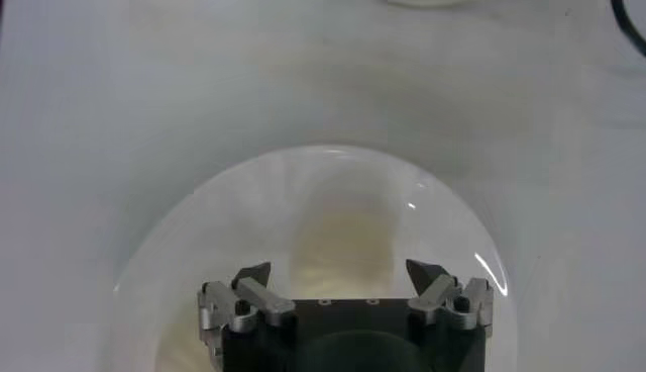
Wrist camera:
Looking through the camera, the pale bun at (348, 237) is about 0.260 m away.
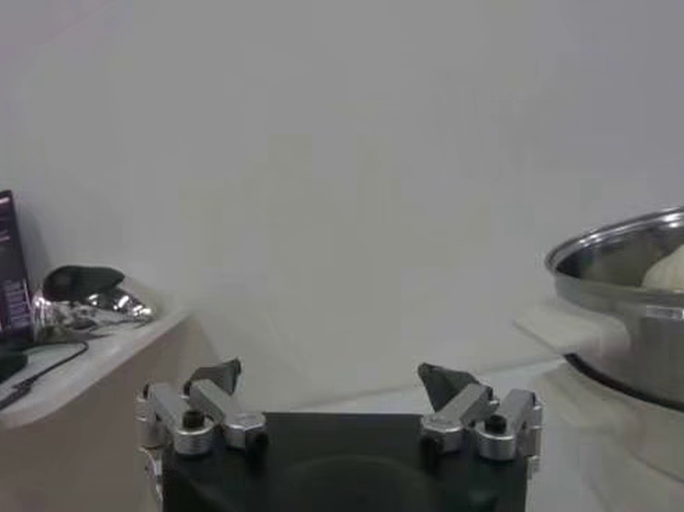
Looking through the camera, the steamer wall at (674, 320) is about 0.269 m away.
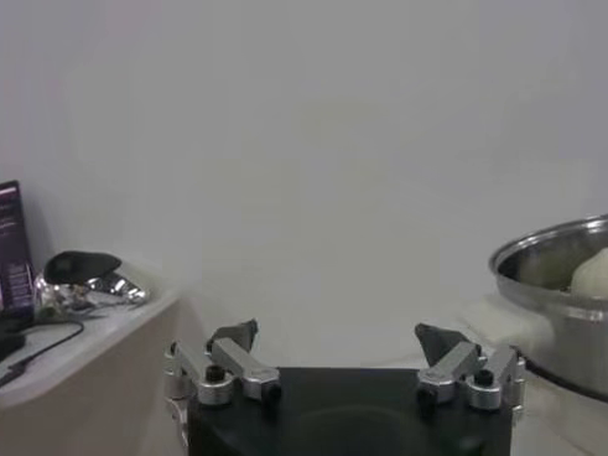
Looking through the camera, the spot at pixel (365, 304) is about 0.679 m away.
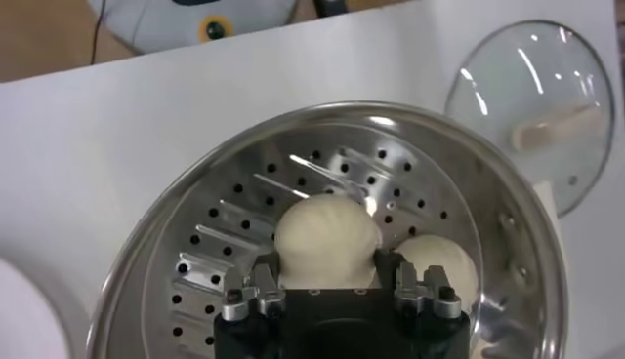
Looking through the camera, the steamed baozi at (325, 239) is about 0.216 m away.
